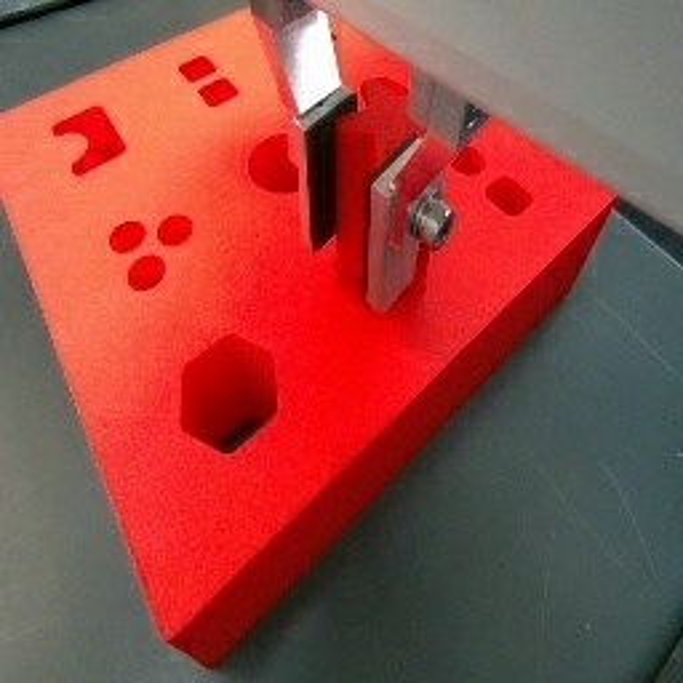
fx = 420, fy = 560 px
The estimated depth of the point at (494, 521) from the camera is 18 cm.
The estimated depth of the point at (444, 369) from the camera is 15 cm.
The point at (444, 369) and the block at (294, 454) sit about 6 cm from each other.
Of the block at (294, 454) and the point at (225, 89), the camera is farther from the point at (225, 89).
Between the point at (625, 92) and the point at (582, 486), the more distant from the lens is the point at (582, 486).
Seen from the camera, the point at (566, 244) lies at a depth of 18 cm.
